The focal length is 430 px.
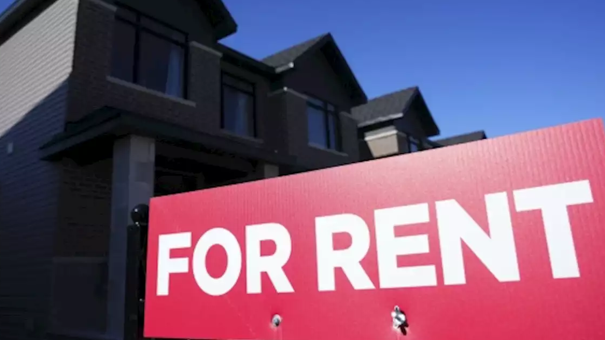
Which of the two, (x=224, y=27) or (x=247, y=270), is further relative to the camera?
(x=224, y=27)

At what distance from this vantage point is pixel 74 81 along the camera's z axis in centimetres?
844

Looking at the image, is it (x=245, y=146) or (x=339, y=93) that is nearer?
(x=245, y=146)

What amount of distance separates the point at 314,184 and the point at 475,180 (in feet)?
2.30

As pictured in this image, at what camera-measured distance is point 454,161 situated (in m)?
1.78

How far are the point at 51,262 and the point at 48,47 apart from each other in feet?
15.3

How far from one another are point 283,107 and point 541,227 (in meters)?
12.5

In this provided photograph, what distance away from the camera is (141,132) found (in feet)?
23.2

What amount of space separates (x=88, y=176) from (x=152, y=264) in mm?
6855

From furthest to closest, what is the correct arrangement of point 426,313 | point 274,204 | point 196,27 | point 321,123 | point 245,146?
point 321,123
point 196,27
point 245,146
point 274,204
point 426,313

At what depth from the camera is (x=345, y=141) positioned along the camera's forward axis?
16143mm

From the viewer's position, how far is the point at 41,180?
27.7ft

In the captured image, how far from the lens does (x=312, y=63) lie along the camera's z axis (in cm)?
1560

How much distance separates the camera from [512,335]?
5.25 feet

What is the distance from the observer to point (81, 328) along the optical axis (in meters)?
7.13

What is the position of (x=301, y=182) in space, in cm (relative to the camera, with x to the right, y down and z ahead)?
(0, 6, 205)

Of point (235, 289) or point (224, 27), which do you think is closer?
point (235, 289)

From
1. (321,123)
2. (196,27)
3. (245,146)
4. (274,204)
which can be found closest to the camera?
(274,204)

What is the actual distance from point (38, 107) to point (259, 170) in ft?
15.7

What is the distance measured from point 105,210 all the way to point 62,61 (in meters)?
3.17

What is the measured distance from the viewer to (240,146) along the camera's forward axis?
342 inches

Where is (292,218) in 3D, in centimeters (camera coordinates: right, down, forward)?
(-5, 23, 204)

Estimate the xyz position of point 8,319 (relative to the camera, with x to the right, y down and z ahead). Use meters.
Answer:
(-5.81, 2.96, 8.49)
